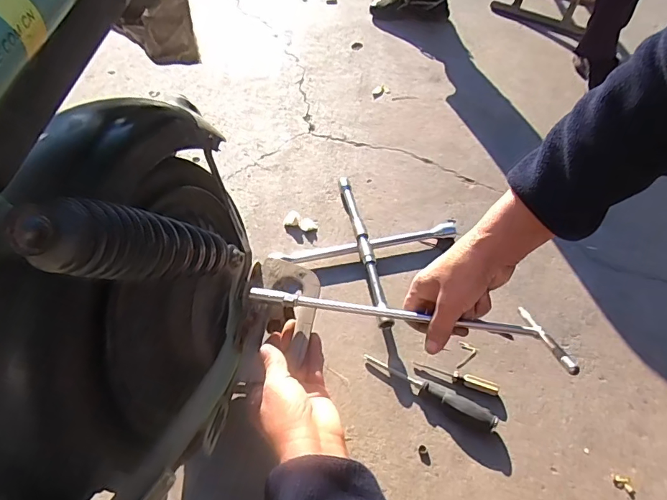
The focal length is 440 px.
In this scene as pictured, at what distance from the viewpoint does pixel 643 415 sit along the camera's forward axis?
1.803 ft

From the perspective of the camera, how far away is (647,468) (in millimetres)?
514

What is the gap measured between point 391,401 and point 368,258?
21.9cm

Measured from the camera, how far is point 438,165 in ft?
2.787

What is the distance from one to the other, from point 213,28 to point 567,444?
1.228m

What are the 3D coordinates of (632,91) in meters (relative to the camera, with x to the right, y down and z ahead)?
(0.208, -0.110, 0.293)

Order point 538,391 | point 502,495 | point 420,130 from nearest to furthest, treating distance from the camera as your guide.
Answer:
1. point 502,495
2. point 538,391
3. point 420,130

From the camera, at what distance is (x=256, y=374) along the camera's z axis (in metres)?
0.414

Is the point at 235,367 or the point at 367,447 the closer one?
the point at 235,367

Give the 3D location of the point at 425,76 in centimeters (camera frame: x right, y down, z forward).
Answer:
(21.6, -40.7, 102.5)

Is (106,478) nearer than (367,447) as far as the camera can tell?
Yes

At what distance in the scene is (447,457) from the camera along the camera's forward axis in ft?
1.811

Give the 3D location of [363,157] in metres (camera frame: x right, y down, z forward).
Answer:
(0.061, -0.184, 0.881)

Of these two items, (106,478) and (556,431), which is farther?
(556,431)

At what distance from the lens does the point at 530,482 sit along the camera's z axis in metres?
0.524

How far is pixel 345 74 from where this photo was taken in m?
1.056

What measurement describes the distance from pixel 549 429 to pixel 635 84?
17.42 inches

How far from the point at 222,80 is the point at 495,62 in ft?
2.122

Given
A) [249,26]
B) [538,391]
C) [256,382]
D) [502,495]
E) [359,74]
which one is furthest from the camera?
[249,26]

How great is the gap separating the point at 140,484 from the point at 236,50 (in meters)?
1.072

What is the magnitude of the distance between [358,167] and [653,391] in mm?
598

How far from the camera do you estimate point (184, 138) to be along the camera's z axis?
0.415m

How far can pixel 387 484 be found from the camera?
21.26 inches
